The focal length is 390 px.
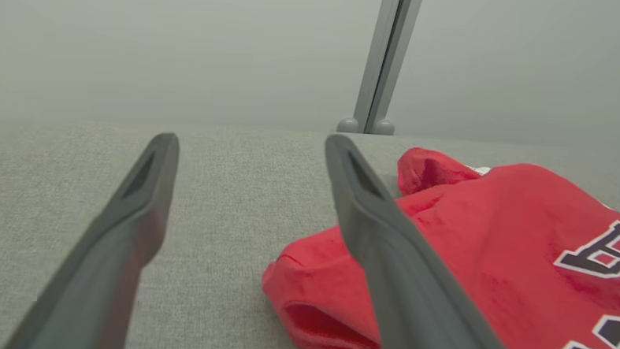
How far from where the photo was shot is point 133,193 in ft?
0.262

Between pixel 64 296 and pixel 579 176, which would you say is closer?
pixel 64 296

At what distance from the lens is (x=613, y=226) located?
0.269 m

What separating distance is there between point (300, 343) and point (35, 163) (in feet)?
0.827

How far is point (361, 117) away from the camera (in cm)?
74.0

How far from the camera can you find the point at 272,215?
0.924 feet

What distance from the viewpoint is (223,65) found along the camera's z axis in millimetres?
631

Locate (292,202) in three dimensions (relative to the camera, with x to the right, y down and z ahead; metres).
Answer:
(-0.014, 0.021, 0.298)

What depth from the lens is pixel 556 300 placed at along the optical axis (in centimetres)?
23.0

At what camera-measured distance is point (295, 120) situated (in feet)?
2.348

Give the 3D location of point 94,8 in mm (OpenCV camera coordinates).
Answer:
(-341, -261, 542)

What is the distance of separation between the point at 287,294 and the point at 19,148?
0.938ft

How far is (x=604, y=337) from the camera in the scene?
22.3cm

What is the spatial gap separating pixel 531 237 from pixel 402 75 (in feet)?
1.623

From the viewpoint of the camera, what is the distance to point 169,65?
0.617 metres

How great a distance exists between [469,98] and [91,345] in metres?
0.781

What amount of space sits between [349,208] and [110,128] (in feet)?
1.139

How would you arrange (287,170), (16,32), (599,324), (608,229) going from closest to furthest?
1. (599,324)
2. (608,229)
3. (287,170)
4. (16,32)

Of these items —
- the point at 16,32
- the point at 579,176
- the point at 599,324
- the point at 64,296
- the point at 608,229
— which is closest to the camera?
the point at 64,296

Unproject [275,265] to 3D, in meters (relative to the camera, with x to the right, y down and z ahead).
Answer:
(-0.018, 0.044, 0.194)

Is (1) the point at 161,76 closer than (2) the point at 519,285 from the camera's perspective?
No

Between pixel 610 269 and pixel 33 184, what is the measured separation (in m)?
0.379

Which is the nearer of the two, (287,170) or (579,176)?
(287,170)
